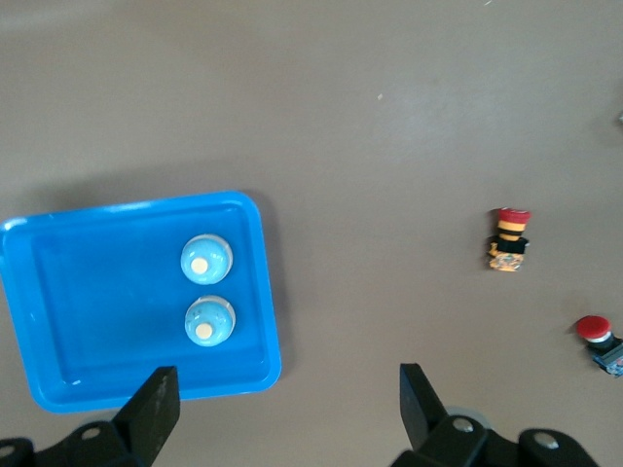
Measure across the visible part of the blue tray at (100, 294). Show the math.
Real size ~ 32.7 cm
Edge pixels: (13, 320), (269, 287)
Apparent size = sqrt((269 - 13)**2 + (320 - 287)**2) = 258 px
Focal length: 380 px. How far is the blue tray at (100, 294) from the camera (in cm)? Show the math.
Depth = focal length * real size / apparent size = 380 * 32.7 / 258 = 48.2 cm
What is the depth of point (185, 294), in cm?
50.0
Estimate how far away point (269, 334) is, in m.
0.48
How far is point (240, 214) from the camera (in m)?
0.48
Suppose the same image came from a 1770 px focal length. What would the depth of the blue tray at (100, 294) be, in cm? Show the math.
Depth = focal length * real size / apparent size = 1770 * 32.7 / 258 = 224.3 cm
